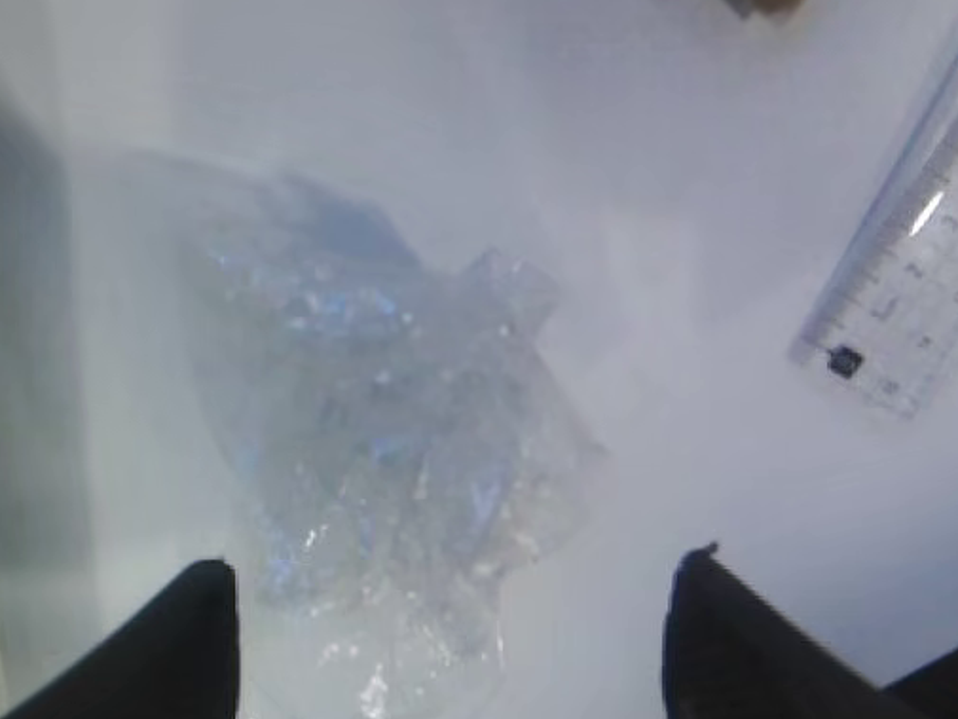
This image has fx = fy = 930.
- In the left-right direction, how far is the ruler located at <949, 238> from the fingers? Round it. Don't use digits.
- right: nine centimetres
- Seen from my wrist camera, is the ruler located at <949, 238> above or below my line, and how far? Round it. Don't use digits.
- up: four centimetres
- How far must the jaws travel forward to reach the level of the ruler located at <949, 238>? Round it. Don't use digits.
- seven centimetres
